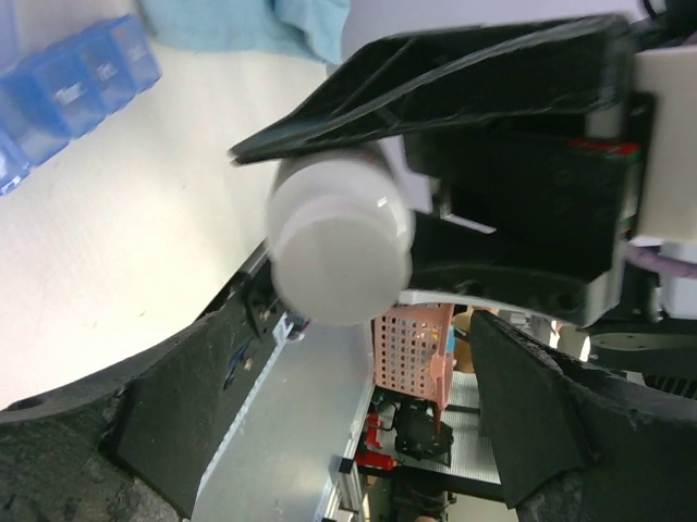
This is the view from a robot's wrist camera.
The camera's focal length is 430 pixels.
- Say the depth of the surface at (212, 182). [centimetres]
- 37cm
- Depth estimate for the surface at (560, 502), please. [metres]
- 0.08m
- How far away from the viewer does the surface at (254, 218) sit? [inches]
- 18in
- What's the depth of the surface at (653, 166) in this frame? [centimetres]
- 13cm
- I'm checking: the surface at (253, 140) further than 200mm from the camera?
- No
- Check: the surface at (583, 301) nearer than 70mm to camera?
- No
